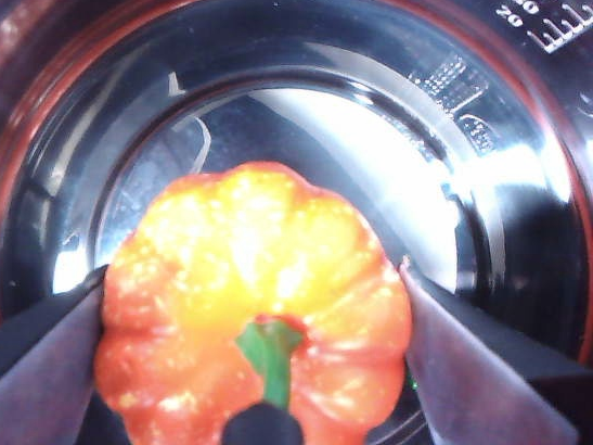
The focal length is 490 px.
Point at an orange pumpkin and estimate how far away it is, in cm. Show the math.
Location: (252, 294)
Edge pixels: (103, 303), (409, 303)
Span in the image = 409 − 103 = 306 px
Physical span ≈ 7.0 cm
Depth = focal length × physical span ÷ span in the image = 490 × 7.0 ÷ 306 = 11.2 cm
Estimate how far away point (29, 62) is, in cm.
13.5
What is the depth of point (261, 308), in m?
0.11
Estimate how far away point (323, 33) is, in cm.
16.6
